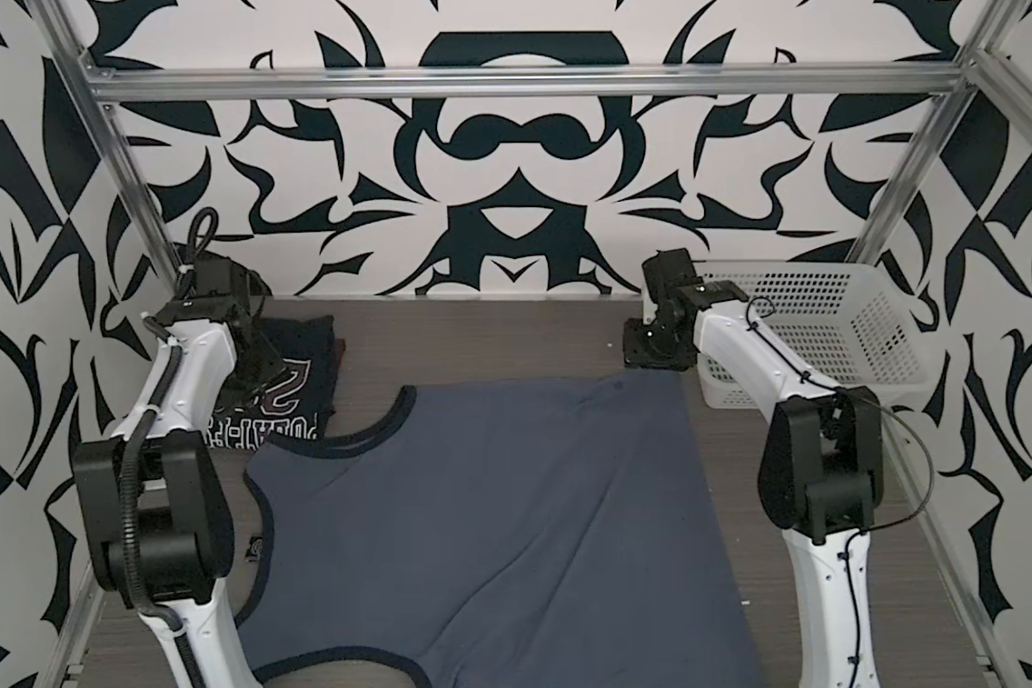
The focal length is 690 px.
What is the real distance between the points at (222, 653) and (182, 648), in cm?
3.9
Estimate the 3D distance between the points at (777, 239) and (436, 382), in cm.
63.9
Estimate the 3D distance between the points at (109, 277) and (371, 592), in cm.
62.6
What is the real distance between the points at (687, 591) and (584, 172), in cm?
63.8
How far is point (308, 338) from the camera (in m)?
1.122
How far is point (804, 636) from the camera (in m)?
0.682
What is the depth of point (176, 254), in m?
1.199
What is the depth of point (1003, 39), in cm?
89.1
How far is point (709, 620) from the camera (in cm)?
87.0
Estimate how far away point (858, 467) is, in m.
0.626
